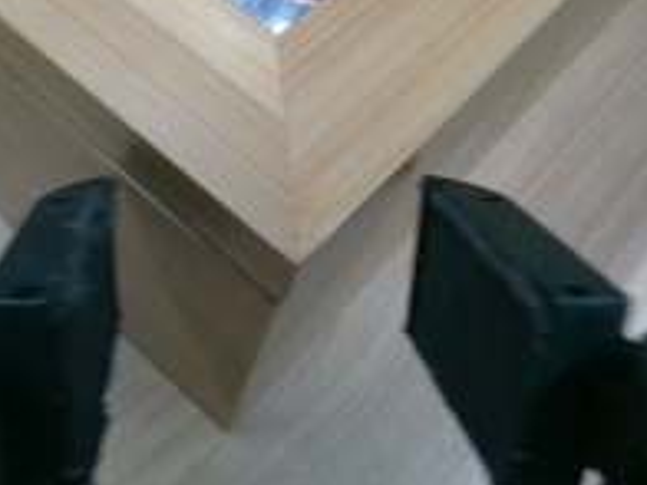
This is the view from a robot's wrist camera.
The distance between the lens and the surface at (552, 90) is two hundred eighteen millimetres.
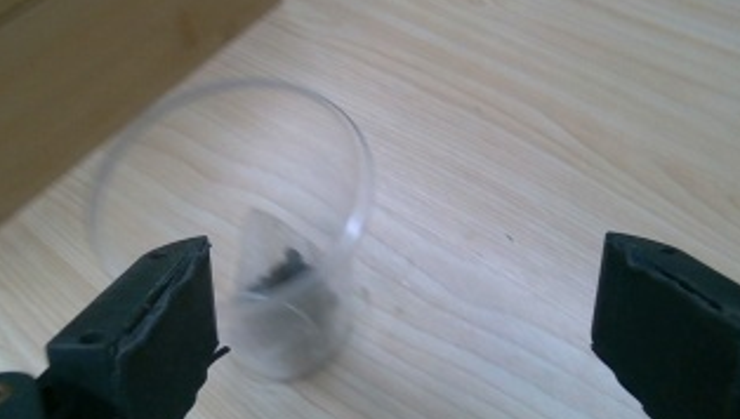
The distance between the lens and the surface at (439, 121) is two hundred sixty-two millimetres.
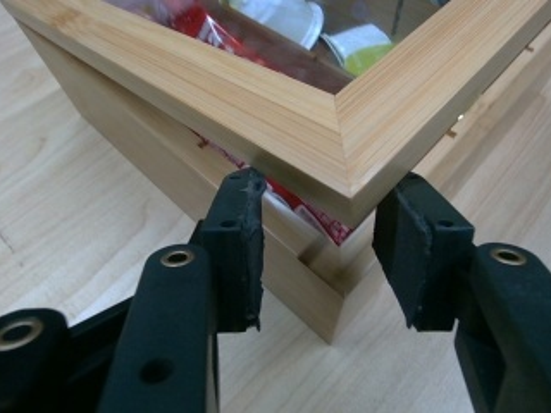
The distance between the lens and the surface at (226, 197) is eighty-nine millimetres.
